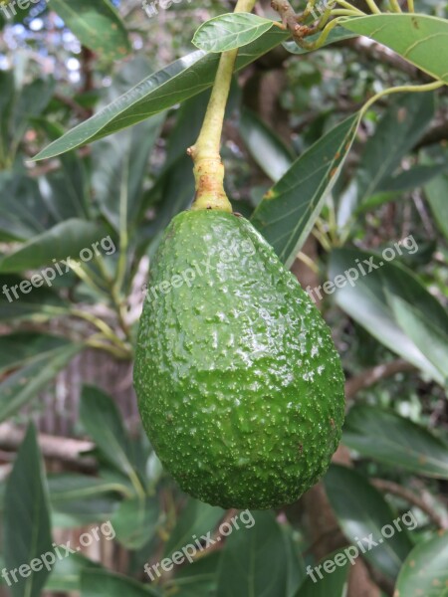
Find the distance between the dark green leaf at (x=157, y=94) and the camera.
Options: 22.3 in | 15.2 in | 32.7 in
=> 15.2 in
depth from camera for pixel (x=218, y=279)
Options: 15.5 in | 7.5 in | 32.1 in | 66.1 in
=> 15.5 in
Quick one: depth of the green avocado?
Options: 15.0 in | 10.3 in
=> 15.0 in
Say the depth of pixel (x=318, y=355).
Options: 29.4 in | 8.4 in | 15.7 in | 55.0 in
=> 15.7 in
How far into the scene is pixel (x=240, y=430), counting from the camera?
Options: 9.3 in | 3.6 in | 5.8 in | 14.9 in
=> 14.9 in
What's the z-distance of pixel (x=323, y=427) from the camera?
Options: 15.5 in | 8.1 in | 2.2 in | 4.3 in
=> 15.5 in
Please estimate how far the dark green leaf at (x=157, y=94) lies from the green avocado at (x=236, y=368).
Options: 4.0 in | 2.1 in
=> 4.0 in
Could you work out the distance between pixel (x=218, y=279) and pixel (x=318, y=355)?
Options: 1.8 in | 6.6 in | 3.5 in
=> 1.8 in
